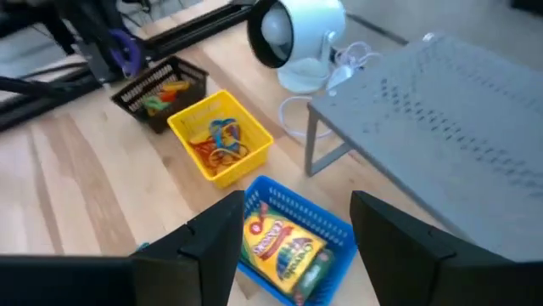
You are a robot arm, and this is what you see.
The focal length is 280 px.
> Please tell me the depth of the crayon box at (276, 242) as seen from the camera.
The camera is 0.344m from the crayon box at (276, 242).
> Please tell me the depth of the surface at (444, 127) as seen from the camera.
The camera is 0.282m from the surface at (444, 127).
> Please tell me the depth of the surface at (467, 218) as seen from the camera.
The camera is 0.225m from the surface at (467, 218).
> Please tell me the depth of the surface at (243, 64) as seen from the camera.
The camera is 0.625m from the surface at (243, 64).
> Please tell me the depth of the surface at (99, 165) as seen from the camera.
The camera is 0.485m from the surface at (99, 165).
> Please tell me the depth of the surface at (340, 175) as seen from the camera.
The camera is 0.436m from the surface at (340, 175).
